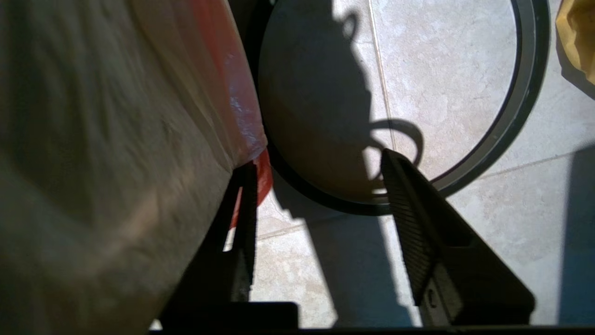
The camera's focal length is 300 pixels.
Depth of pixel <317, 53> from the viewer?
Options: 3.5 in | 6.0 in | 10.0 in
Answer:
10.0 in
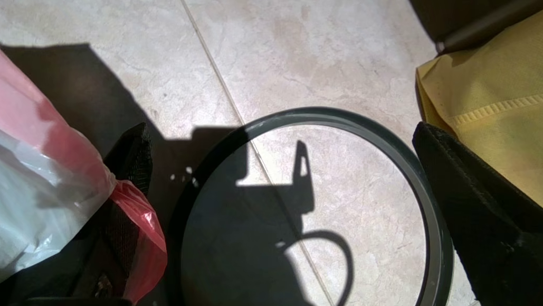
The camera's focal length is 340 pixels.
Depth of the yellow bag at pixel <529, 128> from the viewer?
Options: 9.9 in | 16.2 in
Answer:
9.9 in
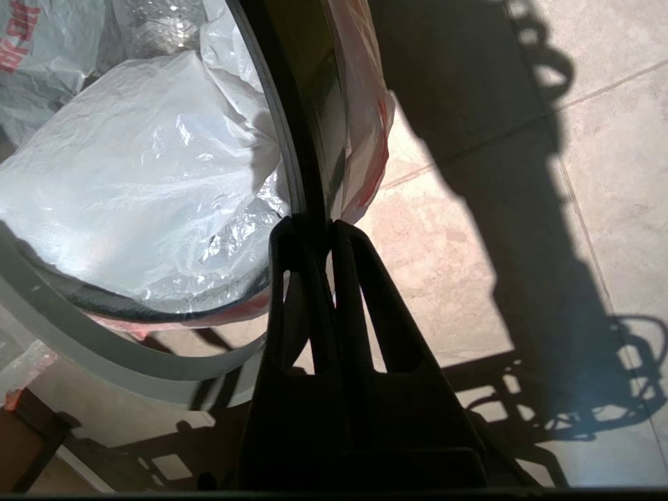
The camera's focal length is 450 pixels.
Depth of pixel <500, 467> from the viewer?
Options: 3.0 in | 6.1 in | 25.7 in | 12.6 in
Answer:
25.7 in
